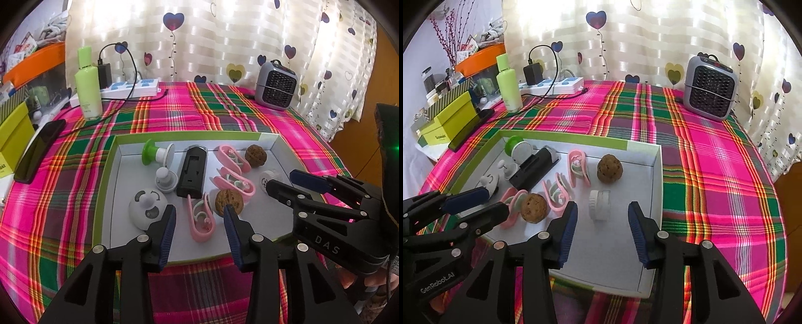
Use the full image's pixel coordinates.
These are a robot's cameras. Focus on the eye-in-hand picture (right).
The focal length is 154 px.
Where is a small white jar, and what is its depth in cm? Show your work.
Position in the image: (600, 205)
Opposite edges: (599, 190), (599, 220)
Apparent size = 220 - 190 = 30 px
Physical size ≈ 2.9 cm
Depth = focal length * physical size / apparent size = 154 * 2.9 / 30 = 14.9 cm
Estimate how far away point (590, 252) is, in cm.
12.1
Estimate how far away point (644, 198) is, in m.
0.155
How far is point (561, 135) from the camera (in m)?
0.181
